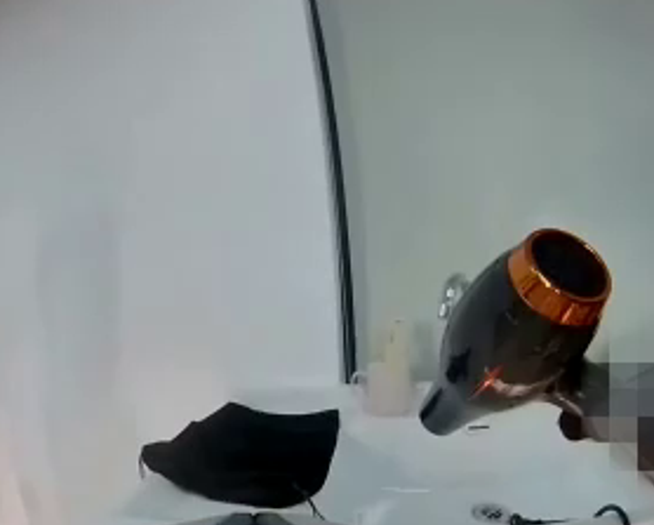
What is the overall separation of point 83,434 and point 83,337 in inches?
10.95

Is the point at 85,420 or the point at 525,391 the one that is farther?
the point at 85,420

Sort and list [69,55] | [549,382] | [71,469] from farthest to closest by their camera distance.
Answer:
[69,55], [71,469], [549,382]

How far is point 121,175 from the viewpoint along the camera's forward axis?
85.1 cm

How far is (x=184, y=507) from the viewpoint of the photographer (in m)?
0.315

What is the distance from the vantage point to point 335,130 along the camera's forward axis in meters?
0.970

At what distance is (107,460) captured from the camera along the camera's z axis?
728 mm

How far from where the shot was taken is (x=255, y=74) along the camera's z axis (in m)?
0.862

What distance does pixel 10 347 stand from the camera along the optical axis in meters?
0.800

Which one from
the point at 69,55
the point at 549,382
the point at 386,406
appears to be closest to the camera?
the point at 549,382

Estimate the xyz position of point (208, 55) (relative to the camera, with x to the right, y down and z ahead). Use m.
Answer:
(-0.290, -0.566, 0.885)

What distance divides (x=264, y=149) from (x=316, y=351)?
1.568 ft

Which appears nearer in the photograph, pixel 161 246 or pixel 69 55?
pixel 161 246

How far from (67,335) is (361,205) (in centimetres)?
86.7

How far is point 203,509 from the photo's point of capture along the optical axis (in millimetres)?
322

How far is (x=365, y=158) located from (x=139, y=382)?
2.674 ft

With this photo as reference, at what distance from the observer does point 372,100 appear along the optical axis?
97.9cm

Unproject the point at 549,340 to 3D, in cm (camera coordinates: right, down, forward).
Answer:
(12.4, 3.8, 18.5)

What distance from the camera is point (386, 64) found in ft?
3.268

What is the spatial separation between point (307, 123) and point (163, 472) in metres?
0.766

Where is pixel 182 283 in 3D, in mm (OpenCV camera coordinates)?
(-337, 42, 789)

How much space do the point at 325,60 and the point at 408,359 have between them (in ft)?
2.776

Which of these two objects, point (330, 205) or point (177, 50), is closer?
point (330, 205)
